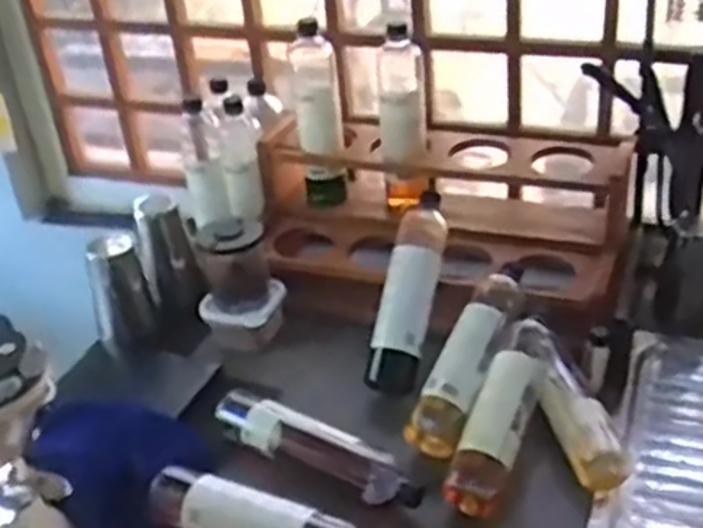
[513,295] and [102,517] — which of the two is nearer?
[102,517]

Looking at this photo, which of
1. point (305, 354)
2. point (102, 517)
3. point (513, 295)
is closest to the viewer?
point (102, 517)

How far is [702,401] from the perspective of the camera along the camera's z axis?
47.56 inches

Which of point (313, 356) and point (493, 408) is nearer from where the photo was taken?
point (493, 408)

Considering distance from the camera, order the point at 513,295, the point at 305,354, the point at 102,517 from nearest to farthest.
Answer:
the point at 102,517 → the point at 513,295 → the point at 305,354

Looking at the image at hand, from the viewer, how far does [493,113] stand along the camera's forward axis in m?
1.34

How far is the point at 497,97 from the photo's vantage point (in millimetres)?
1326

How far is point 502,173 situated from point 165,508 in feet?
2.10

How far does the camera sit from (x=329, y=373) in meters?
1.33

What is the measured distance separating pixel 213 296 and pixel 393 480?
405 millimetres

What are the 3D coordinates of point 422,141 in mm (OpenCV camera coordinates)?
(104, -178, 1349)

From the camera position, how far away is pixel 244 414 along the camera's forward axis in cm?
110.6

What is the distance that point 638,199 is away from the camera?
132.7 centimetres

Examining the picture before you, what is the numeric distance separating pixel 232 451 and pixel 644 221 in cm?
68.1

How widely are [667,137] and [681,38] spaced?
129mm

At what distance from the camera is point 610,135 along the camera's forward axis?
1.31m

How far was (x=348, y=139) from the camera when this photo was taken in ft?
4.73

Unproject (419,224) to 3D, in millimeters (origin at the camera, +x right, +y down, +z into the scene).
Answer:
(92, -54, 1248)

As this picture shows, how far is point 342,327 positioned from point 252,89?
0.40 meters

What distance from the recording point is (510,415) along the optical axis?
103.9cm

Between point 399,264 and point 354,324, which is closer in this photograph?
point 399,264

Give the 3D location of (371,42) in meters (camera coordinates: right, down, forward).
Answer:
(0.030, -0.319, 1.346)

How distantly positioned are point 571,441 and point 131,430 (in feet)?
1.69
